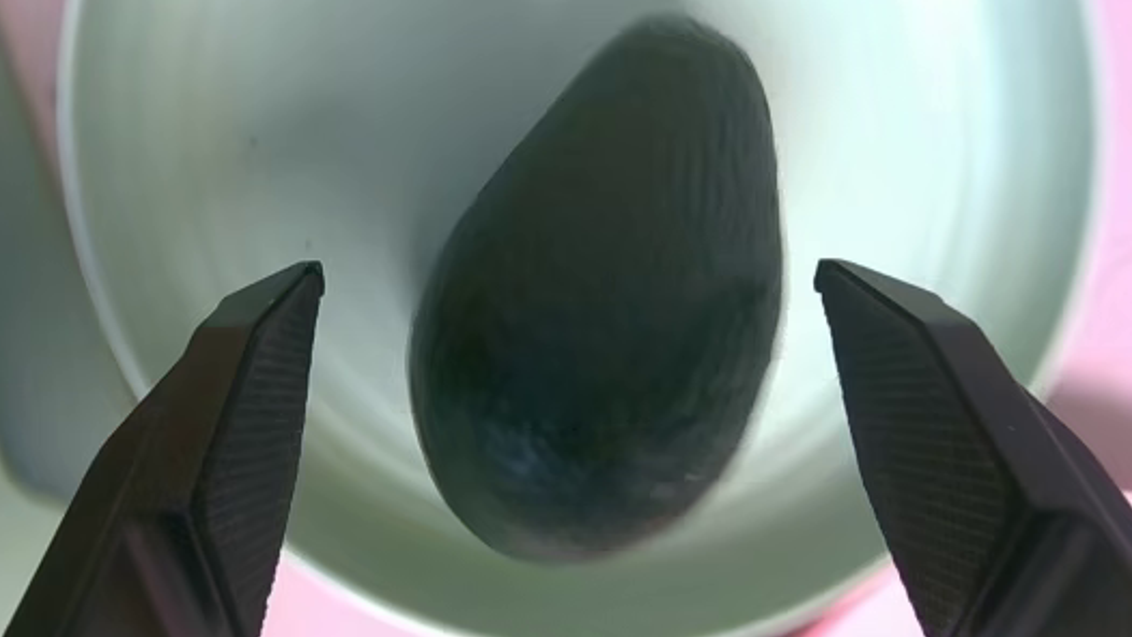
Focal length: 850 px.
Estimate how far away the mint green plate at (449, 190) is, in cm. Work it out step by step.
Actual size ≈ 19.3 cm
Endpoints: (65, 190), (1094, 190)
Size in the image = 1094 - 65 = 1029 px
Depth = focal length · actual size / size in the image = 850 · 19.3 / 1029 = 15.9 cm
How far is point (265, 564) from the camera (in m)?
0.10
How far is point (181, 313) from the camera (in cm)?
15.9
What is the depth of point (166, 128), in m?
0.16
